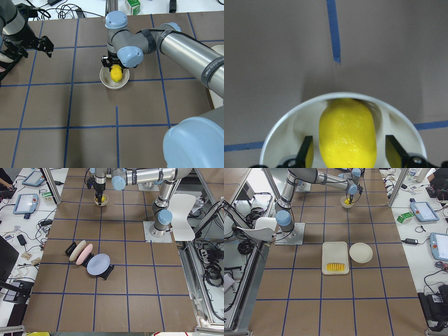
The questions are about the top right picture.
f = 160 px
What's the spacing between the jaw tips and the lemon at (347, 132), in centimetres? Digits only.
1.5
